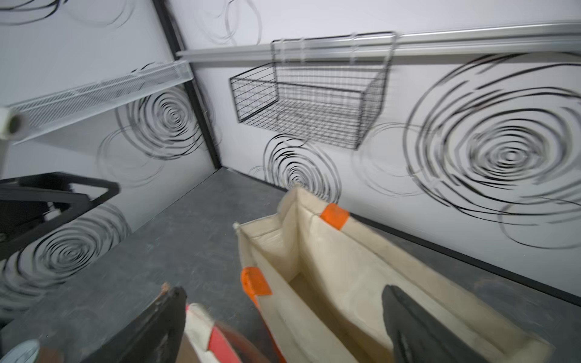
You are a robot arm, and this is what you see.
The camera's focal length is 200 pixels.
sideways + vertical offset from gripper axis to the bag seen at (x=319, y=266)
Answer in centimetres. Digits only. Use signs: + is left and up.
[-6, -19]
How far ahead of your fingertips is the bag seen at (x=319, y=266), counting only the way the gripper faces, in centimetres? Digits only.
19
